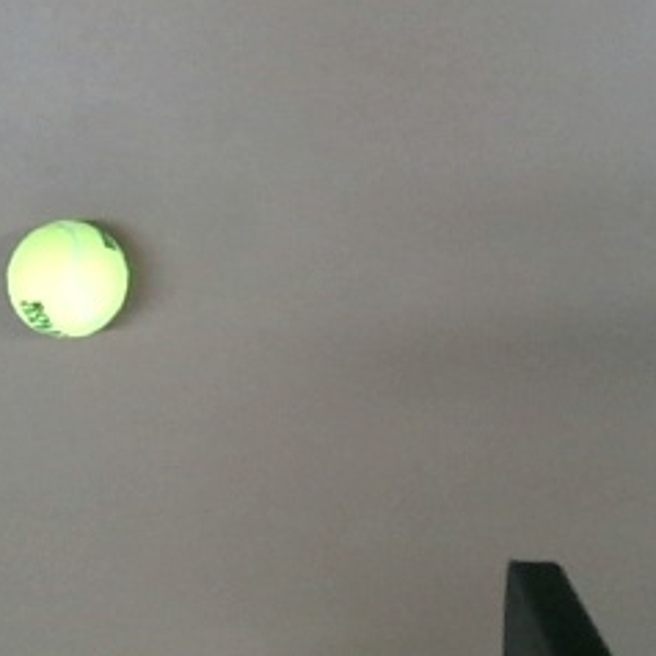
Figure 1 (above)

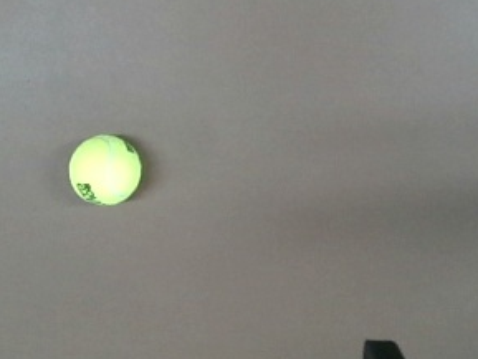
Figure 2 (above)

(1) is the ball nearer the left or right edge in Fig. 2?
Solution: left
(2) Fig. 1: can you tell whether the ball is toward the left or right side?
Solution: left
